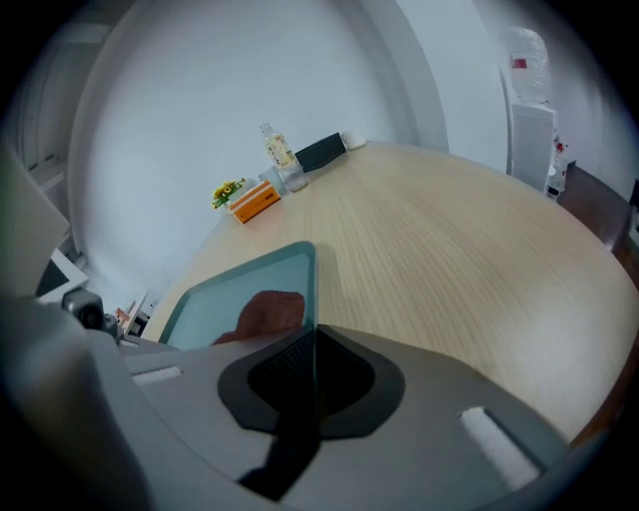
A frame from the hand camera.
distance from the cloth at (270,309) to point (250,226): 13.5 in
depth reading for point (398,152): 13.3 in
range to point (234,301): 6.8 in
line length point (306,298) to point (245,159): 36.4 in
